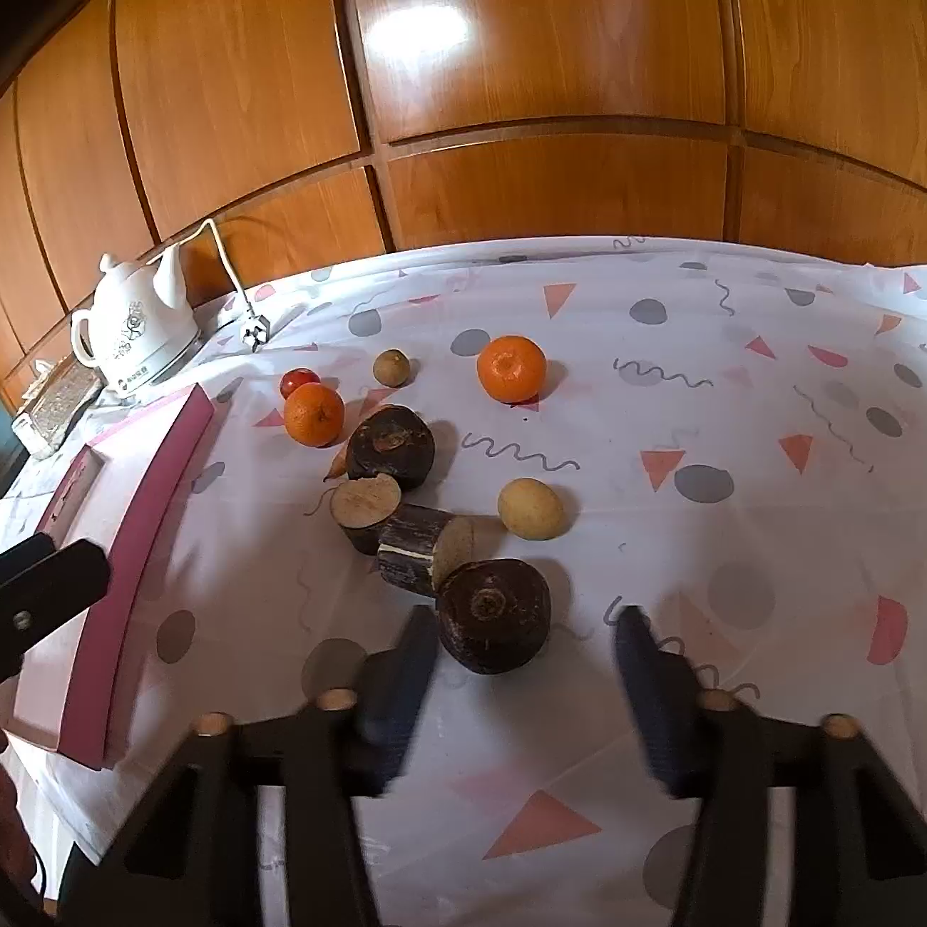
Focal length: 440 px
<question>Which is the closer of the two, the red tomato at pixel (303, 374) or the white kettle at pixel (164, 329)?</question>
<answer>The red tomato</answer>
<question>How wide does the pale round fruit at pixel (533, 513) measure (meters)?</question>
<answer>0.03m</answer>
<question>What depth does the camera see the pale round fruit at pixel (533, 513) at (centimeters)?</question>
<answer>18cm</answer>
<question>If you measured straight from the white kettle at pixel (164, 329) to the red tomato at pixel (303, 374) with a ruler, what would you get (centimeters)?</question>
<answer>31cm</answer>
